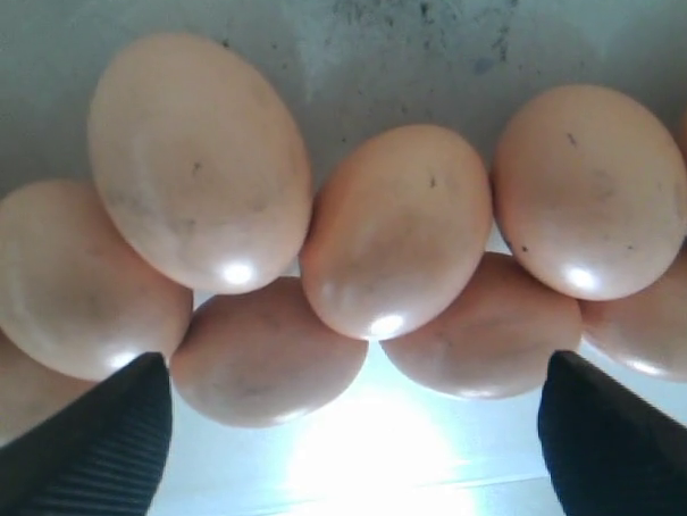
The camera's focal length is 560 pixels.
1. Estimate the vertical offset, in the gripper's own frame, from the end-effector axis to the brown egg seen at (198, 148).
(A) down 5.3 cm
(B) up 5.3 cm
(B) up 5.3 cm
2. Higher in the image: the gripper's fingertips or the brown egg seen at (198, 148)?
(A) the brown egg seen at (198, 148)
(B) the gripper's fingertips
(A) the brown egg seen at (198, 148)
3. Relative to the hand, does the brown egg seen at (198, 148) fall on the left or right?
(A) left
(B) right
(A) left
